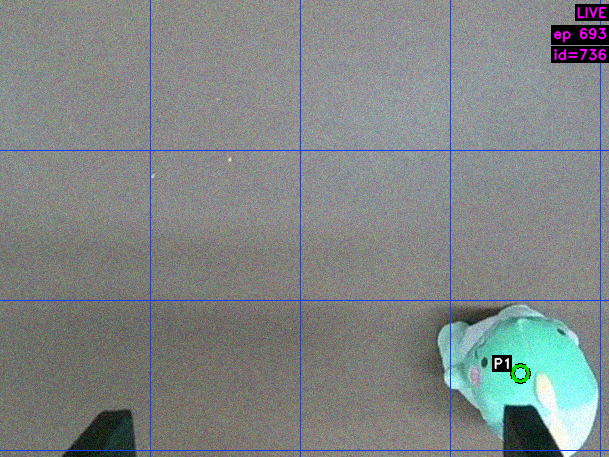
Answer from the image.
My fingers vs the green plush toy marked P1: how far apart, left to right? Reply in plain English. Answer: Measured sideways from the fingers, the position of the green plush toy marked P1 is 5.5 inches to the right.
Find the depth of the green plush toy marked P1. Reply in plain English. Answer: The green plush toy marked P1 lies at roughly 19.2 inches from the camera.
